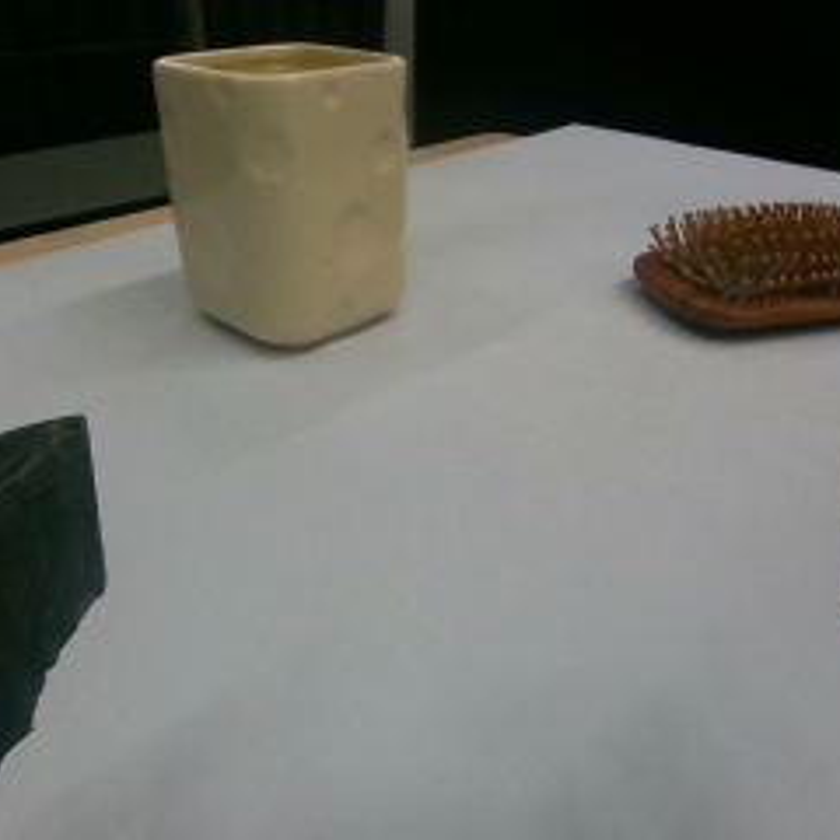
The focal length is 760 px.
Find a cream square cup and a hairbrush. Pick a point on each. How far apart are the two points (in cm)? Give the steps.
Cream square cup: at (281, 113), depth ≈ 27.2 cm
Hairbrush: at (754, 267), depth ≈ 34.5 cm
Offset in the image plane ≈ 20.7 cm
Depth offset = 34.5 - 27.2 = 7.3 cm
Distance = √(offset in the image plane² + depth offset²) = √(20.7² + 7.3²) = 21.9 cm
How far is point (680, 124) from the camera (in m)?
1.093
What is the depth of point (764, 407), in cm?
29.2
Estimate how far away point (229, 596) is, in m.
0.209
